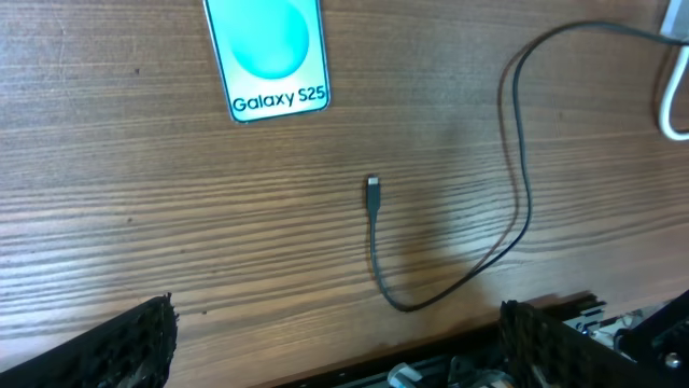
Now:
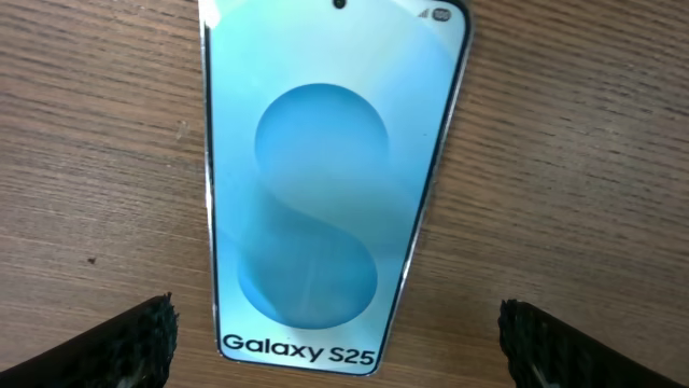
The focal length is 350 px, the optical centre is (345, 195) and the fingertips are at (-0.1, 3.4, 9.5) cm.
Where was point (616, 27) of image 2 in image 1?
out of view
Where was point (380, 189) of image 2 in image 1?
out of view
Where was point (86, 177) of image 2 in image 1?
[124, 4]
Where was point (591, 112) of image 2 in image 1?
out of view
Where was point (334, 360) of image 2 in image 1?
[302, 100]
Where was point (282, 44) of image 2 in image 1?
out of view
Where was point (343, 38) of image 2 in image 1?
out of view
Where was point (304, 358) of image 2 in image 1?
[284, 104]
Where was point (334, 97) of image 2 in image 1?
out of view
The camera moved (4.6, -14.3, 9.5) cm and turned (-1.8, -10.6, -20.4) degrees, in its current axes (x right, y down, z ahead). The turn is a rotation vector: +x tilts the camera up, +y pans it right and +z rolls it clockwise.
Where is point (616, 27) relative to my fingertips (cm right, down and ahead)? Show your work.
Same point in image 1: out of view, so can't triangulate
Depth ~ 9.9 cm
Right of the camera = (x - centre x) * depth / focal length = (616 - 345) * 9.9 / 350 = 7.7 cm
Down from the camera = (y - centre y) * depth / focal length = (27 - 195) * 9.9 / 350 = -4.8 cm
From the fingertips = (right, down, depth) - fingertips = (7.7, -4.8, 9.9) - (-0.1, 3.4, 9.5) = (7.8, -8.2, 0.4) cm
Would the fingertips close on that exact spot? no
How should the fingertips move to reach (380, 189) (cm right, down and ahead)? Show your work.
Same point in image 1: out of view, so can't triangulate
Depth ~ 11.2 cm
Right of the camera = (x - centre x) * depth / focal length = (380 - 345) * 11.2 / 350 = 1.1 cm
Down from the camera = (y - centre y) * depth / focal length = (189 - 195) * 11.2 / 350 = -0.2 cm
From the fingertips = (right, down, depth) - fingertips = (1.1, -0.2, 11.2) - (-0.1, 3.4, 9.5) = (1.2, -3.6, 1.7) cm
Would the fingertips close on that exact spot? no
